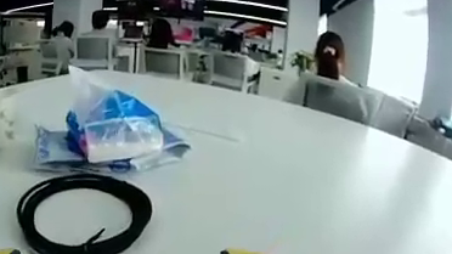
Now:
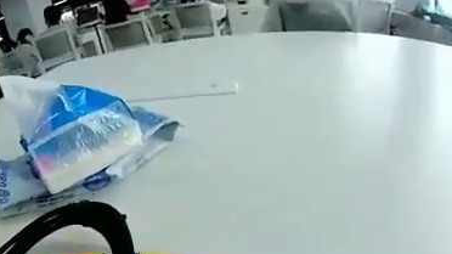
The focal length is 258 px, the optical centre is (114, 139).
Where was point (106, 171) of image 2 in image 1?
[129, 161]
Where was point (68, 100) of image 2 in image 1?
[120, 102]
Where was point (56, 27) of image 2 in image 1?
[100, 32]
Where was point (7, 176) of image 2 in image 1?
[49, 141]
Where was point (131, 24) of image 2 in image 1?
[170, 54]
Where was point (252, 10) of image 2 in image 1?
[283, 77]
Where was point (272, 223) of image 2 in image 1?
[235, 227]
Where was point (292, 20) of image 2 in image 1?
[315, 98]
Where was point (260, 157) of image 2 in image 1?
[240, 188]
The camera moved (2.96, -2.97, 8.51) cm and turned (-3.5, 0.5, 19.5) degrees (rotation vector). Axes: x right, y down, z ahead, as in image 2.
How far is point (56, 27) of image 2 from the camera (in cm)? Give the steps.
Same point in image 1: (100, 32)
Lens distortion: too large to triangulate
Estimated depth ≈ 279.2 cm
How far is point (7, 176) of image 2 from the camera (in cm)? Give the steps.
Same point in image 1: (49, 141)
Lens distortion: too large to triangulate
Estimated depth ≈ 27.8 cm
